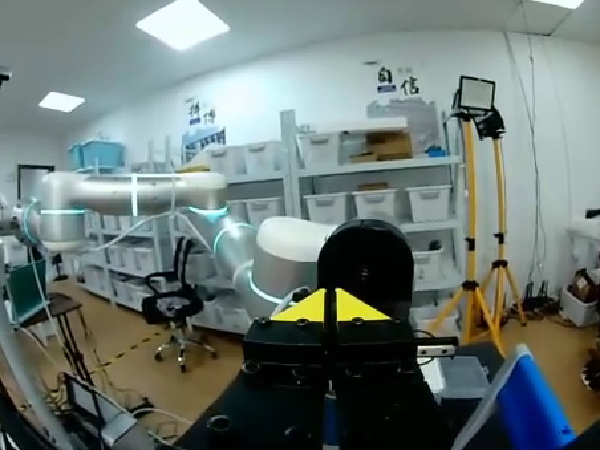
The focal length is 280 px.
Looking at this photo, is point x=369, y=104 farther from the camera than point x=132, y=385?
yes
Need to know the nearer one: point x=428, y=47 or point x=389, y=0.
point x=389, y=0
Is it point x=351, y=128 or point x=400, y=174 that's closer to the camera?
point x=351, y=128
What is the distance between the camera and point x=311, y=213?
roughly 6.2 ft
